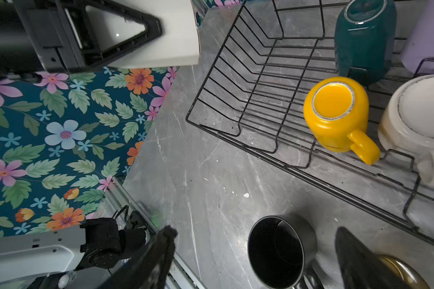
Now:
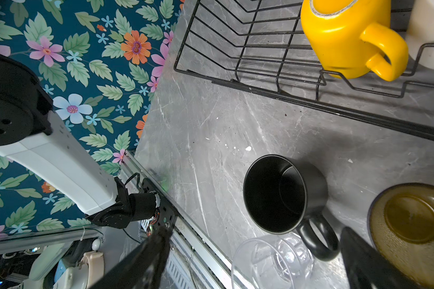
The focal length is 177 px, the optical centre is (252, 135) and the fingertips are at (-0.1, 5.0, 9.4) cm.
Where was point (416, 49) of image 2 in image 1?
[385, 144]
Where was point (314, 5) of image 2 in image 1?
[315, 106]
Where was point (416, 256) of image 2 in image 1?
out of view
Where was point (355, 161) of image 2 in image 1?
[340, 220]
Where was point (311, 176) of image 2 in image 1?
[304, 231]
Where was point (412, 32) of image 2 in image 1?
[382, 131]
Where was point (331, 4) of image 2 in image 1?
[327, 110]
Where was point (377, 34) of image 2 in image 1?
[359, 138]
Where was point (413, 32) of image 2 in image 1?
[383, 132]
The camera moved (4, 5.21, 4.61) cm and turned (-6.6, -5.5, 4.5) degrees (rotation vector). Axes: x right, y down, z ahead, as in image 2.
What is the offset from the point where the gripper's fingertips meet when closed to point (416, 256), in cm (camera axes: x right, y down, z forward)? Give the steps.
Same point in image 1: out of view, so can't triangulate
Depth ≈ 17.1 cm
Right of the camera ≈ 15.9 cm
Down from the camera ≈ 11.1 cm
Offset = (right, down, depth) - fingertips = (15.9, 11.1, 17.1) - (-0.1, 5.0, 9.4) = (16.0, 6.1, 7.7) cm
Between the fingers? no
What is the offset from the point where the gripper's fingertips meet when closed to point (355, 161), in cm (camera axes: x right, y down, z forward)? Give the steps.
Same point in image 1: (340, 220)
Lens distortion: small, but non-square pixels can throw off triangulation
Depth ≈ 24.0 cm
Right of the camera = (x - centre x) · depth / focal length = (355 - 252) · 24.0 / 177 = 14.0 cm
Down from the camera = (y - centre y) · depth / focal length = (161 - 135) · 24.0 / 177 = 3.5 cm
Offset = (right, down, depth) - fingertips = (14.0, 3.5, 24.0) - (-0.1, 5.0, 9.4) = (14.1, -1.5, 14.6) cm
Between the fingers? no
